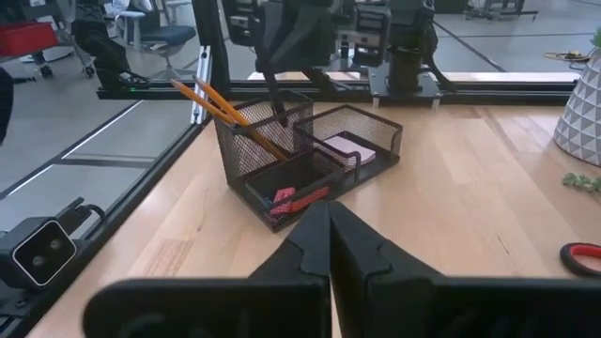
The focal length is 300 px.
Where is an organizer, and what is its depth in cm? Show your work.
Position in the image: (310, 173)
Edge pixels: (227, 182), (311, 141)
Size in pixels = sqrt((311 - 227)^2 + (182 - 141)^2) = 93 px
Physical size: about 11.4 cm
Distance from the camera = focal length * physical size / size in pixels = 300 * 11.4 / 93 = 36.8 cm
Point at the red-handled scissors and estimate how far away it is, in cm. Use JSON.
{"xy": [575, 249], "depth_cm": 27.1}
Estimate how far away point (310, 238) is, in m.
0.074
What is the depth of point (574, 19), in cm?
460.3
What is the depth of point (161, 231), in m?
0.323
